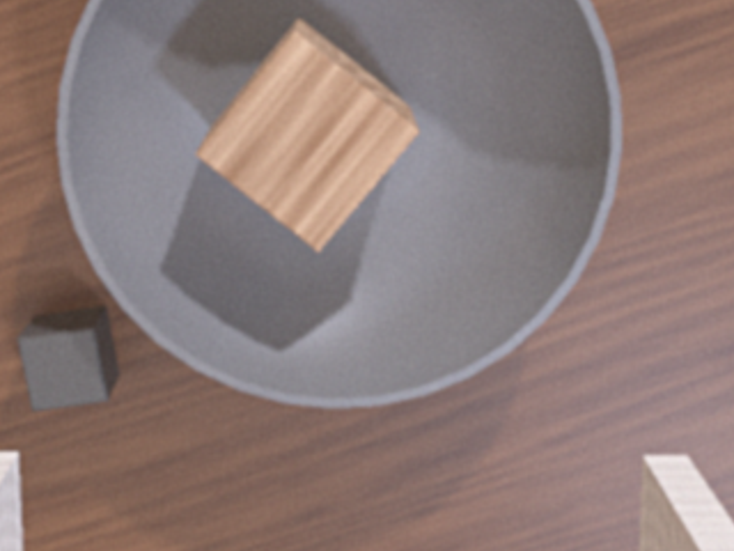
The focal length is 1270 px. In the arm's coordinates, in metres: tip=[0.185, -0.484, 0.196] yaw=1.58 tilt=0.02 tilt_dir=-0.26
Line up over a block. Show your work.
Block: pixel (308, 134)
Going straight down, the gripper lands at: (332, 165)
Error right in the image ≈ -0.007 m
Error up in the image ≈ 0.009 m
Image right, in the arm's axes = (cos(yaw), sin(yaw)) = (cos(1.58), sin(1.58)) = (-0.009, 1.000)
Image up, in the arm's axes = (-sin(yaw), cos(yaw)) = (-1.000, -0.009)
Move = error right × image right + error up × image up = -0.007 × (-0.009, 1.000) + 0.009 × (-1.000, -0.009) = (-0.009, -0.007) m
New position = tip + move = (0.185, -0.484) + (-0.009, -0.007) = (0.176, -0.491) m
Length of the move = √((-0.009)² + (-0.007)²) = 0.011 m
Already lined up (within 0.02 m)? 0.011 < 0.02, so yes
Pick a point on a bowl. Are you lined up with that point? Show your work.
Bowl: pixel (418, 30)
Going straight down, the gripper lands at: (332, 165)
Error right in the image ≈ 0.028 m
Error up in the image ≈ 0.035 m
Image right, in the arm's axes = (cos(yaw), sin(yaw)) = (cos(1.58), sin(1.58)) = (-0.009, 1.000)
Image up, in the arm's axes = (-sin(yaw), cos(yaw)) = (-1.000, -0.009)
Move = error right × image right + error up × image up = 0.028 × (-0.009, 1.000) + 0.035 × (-1.000, -0.009) = (-0.035, 0.028) m
New position = tip + move = (0.185, -0.484) + (-0.035, 0.028) = (0.150, -0.456) m
Length of the move = √((-0.035)² + 0.028²) = 0.045 m
Lined up (within 0.02 m)? 0.045 ≥ 0.02, so no
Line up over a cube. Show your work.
Cube: pixel (69, 359)
Going straight down, the gripper lands at: (332, 165)
Error right in the image ≈ -0.087 m
Error up in the image ≈ -0.070 m
Image right, in the arm's axes = (cos(yaw), sin(yaw)) = (cos(1.58), sin(1.58)) = (-0.009, 1.000)
Image up, in the arm's axes = (-sin(yaw), cos(yaw)) = (-1.000, -0.009)
Move = error right × image right + error up × image up = -0.087 × (-0.009, 1.000) + (-0.070) × (-1.000, -0.009) = (0.071, -0.086) m
New position = tip + move = (0.185, -0.484) + (0.071, -0.086) = (0.256, -0.570) m
Length of the move = √(0.071² + (-0.086)²) = 0.112 m
Already lined up (within 0.02 m)? 0.112 ≥ 0.02, so no
